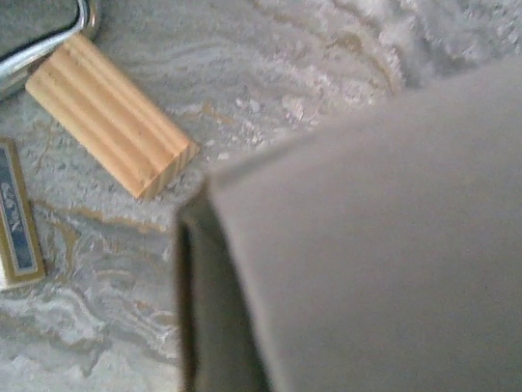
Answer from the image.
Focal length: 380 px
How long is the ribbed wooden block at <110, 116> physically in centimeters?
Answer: 6.1 cm
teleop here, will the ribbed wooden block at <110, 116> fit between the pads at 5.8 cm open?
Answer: yes
